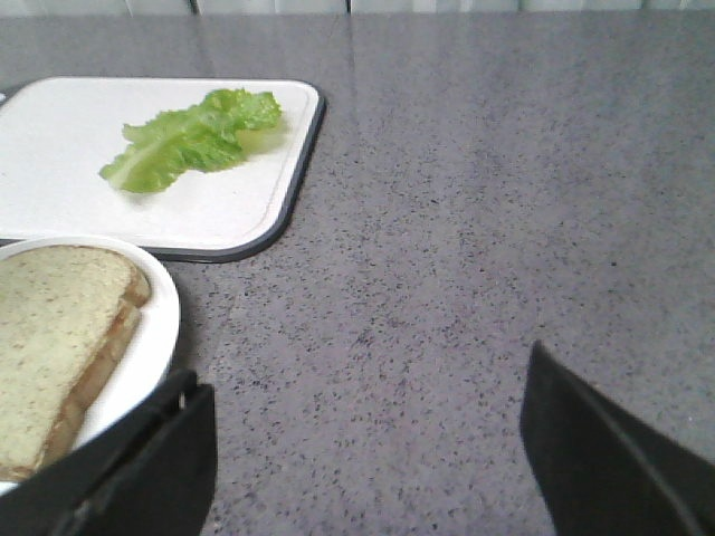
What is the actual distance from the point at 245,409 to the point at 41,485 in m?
0.22

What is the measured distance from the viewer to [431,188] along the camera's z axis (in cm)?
41.5

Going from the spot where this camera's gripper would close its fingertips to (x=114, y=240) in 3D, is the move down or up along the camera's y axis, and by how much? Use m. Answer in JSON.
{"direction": "up", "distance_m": 0.041}

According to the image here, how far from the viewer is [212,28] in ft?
2.13

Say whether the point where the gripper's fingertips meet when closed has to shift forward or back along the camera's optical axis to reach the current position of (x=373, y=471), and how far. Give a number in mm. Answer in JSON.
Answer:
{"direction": "forward", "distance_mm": 147}

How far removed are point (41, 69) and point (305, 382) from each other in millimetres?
498

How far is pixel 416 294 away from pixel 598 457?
10.14 inches

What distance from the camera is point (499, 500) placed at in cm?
25.2

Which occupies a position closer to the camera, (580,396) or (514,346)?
(580,396)

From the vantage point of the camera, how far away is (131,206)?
1.336 ft

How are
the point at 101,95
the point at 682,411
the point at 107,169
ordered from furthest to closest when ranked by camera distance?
the point at 101,95
the point at 107,169
the point at 682,411

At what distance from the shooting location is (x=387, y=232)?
0.38 metres

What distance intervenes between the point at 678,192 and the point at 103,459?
421 mm

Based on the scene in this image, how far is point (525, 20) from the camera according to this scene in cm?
62.1

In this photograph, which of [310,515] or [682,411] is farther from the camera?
[682,411]

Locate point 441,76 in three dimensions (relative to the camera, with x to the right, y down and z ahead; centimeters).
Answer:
(8.5, -17.4, 53.8)

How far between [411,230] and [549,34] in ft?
1.14

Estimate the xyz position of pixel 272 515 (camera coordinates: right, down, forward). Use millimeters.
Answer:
(-37, 118, 252)

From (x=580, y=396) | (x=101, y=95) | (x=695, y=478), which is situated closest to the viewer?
(x=695, y=478)

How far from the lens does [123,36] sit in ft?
2.11

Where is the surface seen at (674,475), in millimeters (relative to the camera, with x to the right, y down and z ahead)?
(41, 28, 71)

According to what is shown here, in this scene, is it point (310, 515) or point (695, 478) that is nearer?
point (695, 478)

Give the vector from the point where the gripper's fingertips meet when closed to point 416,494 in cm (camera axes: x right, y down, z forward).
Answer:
(2.6, 7.8, 13.9)

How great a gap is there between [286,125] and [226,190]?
0.314 feet

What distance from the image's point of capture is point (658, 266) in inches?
13.68

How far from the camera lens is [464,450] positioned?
269 millimetres

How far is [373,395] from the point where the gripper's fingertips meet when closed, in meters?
0.18
